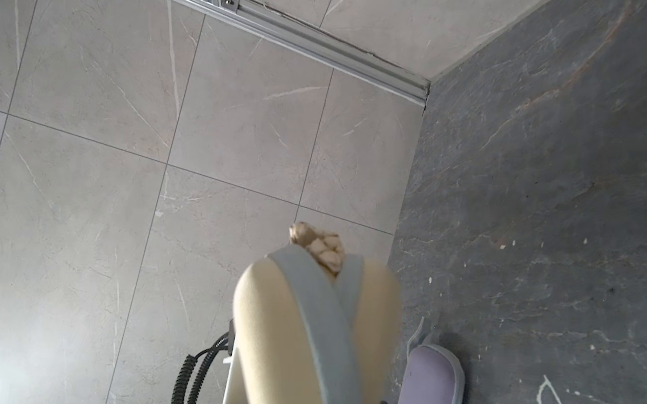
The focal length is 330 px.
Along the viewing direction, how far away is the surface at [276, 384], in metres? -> It's roughly 0.068 m from the lens.
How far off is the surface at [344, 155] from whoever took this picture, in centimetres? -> About 67.1 cm from the camera.
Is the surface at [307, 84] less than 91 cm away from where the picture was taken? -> Yes
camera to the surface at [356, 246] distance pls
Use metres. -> About 0.668 m from the camera.
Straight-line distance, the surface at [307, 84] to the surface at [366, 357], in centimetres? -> They're about 63.8 cm apart.
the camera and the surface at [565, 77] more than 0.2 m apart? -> Yes
